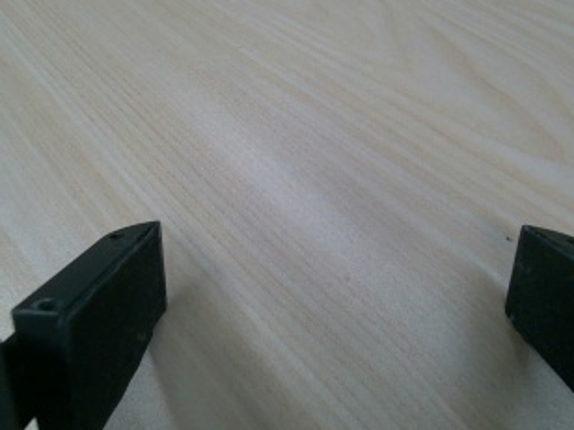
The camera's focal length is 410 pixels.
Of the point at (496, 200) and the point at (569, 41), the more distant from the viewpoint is the point at (569, 41).
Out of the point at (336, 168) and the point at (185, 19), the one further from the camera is the point at (185, 19).
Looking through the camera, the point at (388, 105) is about 13.1 cm away.
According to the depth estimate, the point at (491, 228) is 10.9 cm from the camera.
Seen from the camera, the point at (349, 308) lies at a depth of 10.0 cm.
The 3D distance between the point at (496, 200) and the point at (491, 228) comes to 1.0 cm.
